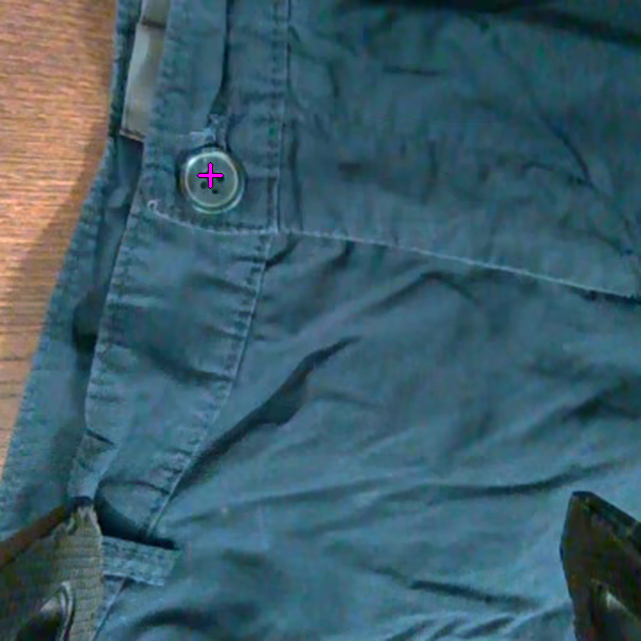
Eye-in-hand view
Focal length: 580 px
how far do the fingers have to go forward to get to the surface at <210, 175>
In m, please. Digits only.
0.104
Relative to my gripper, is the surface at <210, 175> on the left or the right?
left
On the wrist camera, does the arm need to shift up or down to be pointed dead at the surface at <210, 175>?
up
